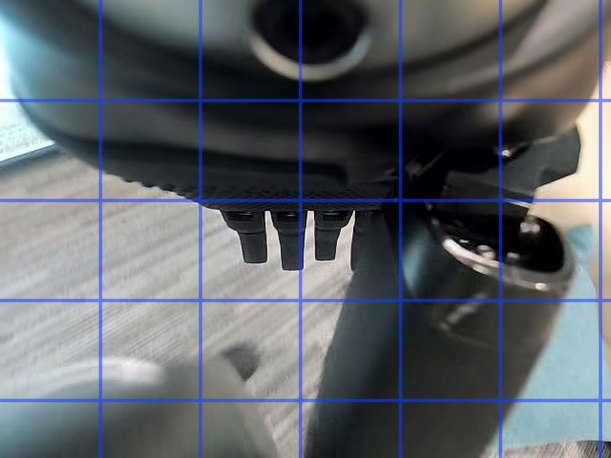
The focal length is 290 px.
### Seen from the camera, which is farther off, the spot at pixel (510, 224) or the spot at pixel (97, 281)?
the spot at pixel (97, 281)

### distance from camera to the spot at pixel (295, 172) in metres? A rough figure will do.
0.06 m

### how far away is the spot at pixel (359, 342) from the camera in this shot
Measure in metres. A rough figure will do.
0.08 m

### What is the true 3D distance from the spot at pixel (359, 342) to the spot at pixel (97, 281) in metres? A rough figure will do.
0.60 m

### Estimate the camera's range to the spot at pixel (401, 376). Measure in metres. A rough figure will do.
0.07 m

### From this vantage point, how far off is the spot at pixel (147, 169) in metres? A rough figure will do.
0.06 m

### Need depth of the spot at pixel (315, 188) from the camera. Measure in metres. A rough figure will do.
0.07 m

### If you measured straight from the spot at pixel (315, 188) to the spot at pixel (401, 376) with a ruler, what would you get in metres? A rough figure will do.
0.05 m

